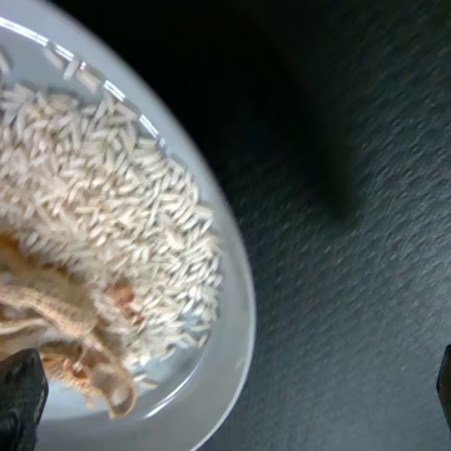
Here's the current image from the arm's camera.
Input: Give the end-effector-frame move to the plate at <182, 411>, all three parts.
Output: 2.2cm left, 5.1cm down and 3.1cm forward, gripper frame.
